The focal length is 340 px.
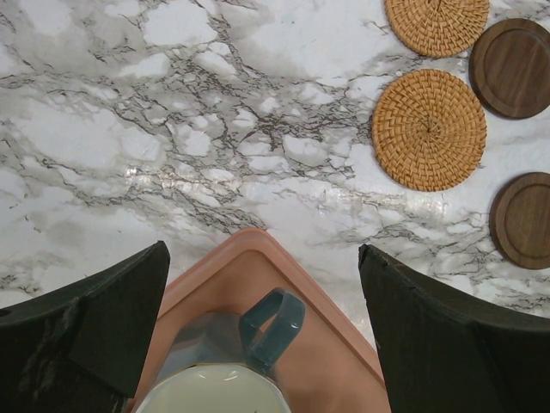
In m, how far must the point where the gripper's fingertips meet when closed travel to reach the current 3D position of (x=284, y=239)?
0.139

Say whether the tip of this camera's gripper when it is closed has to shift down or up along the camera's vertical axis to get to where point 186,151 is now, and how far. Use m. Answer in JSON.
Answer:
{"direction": "up", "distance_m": 0.068}

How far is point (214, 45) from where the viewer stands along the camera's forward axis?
10.96 inches

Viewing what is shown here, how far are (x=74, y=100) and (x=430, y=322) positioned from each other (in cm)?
29.7

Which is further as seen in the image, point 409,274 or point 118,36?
point 118,36

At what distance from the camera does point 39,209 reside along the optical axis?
0.874 feet

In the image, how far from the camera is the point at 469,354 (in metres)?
0.065

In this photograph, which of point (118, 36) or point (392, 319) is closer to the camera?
point (392, 319)

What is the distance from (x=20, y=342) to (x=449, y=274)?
12.55 inches

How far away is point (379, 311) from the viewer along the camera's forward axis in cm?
12.3

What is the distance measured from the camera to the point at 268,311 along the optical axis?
219 mm

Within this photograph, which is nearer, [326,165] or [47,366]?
[47,366]

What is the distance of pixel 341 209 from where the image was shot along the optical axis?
0.293 metres

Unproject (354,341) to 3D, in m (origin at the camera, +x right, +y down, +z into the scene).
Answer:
(0.060, 0.101, 0.259)

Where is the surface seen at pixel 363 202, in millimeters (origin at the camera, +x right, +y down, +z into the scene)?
(76, -7, 295)

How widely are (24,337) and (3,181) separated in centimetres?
26.2

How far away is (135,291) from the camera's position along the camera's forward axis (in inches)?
4.55

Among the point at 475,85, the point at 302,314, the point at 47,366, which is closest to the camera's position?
the point at 47,366

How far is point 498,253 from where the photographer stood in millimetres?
310

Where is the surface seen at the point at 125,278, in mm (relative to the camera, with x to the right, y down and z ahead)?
(-49, 22, 109)

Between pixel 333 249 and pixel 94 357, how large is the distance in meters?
0.225

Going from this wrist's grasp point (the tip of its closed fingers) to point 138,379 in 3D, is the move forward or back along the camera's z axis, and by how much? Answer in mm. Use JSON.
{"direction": "back", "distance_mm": 29}

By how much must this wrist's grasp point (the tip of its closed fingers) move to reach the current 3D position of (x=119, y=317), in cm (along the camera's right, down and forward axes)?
(-4.3, 1.5, -4.5)

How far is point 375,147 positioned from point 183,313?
21.1cm

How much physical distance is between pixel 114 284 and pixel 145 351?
0.126 feet

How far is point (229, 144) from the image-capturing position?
0.923 feet

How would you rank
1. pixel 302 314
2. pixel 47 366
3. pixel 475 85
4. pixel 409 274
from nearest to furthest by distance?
pixel 47 366, pixel 409 274, pixel 302 314, pixel 475 85
